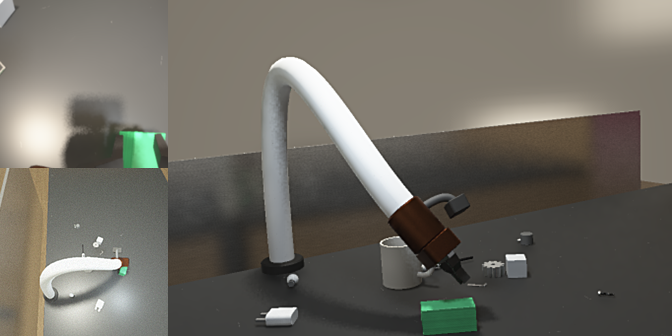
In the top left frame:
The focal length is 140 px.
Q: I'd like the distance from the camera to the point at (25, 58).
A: 16.5 centimetres
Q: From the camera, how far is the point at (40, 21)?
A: 18.2 centimetres
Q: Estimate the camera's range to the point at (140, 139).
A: 11.6 centimetres
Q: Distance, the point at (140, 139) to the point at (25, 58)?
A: 15.2 centimetres
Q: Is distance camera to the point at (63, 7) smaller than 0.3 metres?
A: yes
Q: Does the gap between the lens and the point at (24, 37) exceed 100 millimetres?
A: yes
